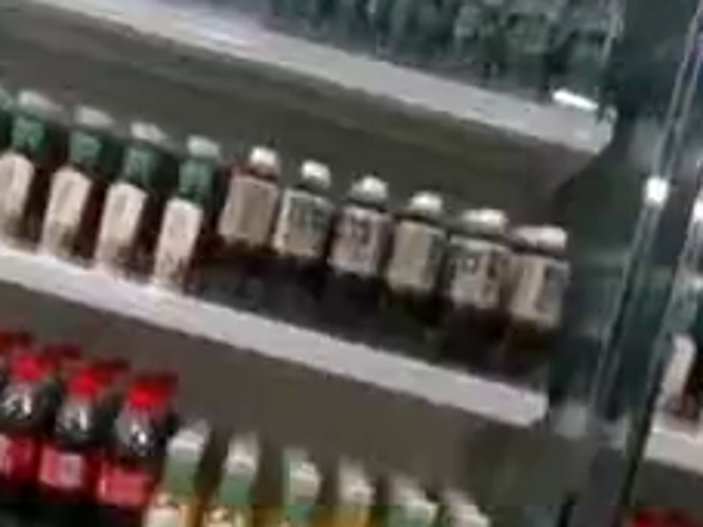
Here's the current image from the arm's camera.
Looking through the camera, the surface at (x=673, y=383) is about 1.20 m away.
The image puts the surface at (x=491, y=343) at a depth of 1.27 m.
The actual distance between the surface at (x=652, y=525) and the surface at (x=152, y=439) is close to 0.63 m.
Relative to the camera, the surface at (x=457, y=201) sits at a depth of 1.56 m.
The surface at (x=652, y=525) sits 1.27 m from the camera.
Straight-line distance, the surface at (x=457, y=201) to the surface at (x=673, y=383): 0.47 m.
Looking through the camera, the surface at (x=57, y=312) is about 1.48 m away.
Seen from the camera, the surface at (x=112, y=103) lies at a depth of 1.51 m.
